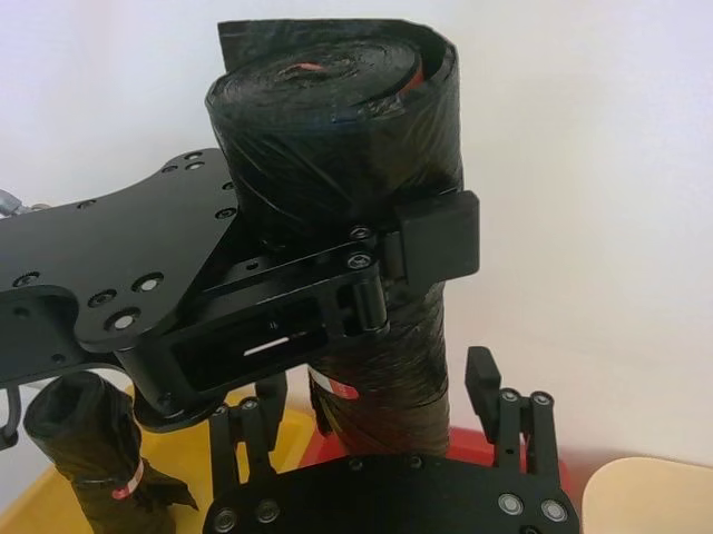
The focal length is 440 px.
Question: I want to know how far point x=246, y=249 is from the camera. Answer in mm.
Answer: 96 millimeters

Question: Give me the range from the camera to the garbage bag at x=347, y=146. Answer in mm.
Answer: 76 millimeters

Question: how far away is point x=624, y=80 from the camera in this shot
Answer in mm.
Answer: 198 millimeters

